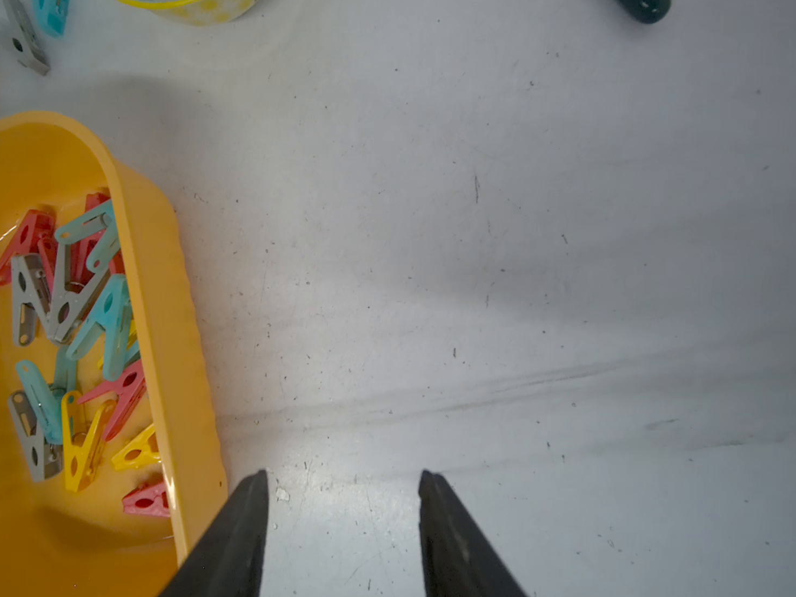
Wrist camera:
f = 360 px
the red clothespin located at (127,388) horizontal side vs hand:
left
TCP vertical move in camera frame for the red peg located at (146,500):
down
up/down move to align with the dark green handle (tool frame):
up: 124 mm
the dark green handle offset from gripper (L/R):
right: 150 mm
lateral move to align with the red peg located at (146,500):
left: 122 mm
forward end effector travel left to the red clothespin located at (127,388):
105 mm
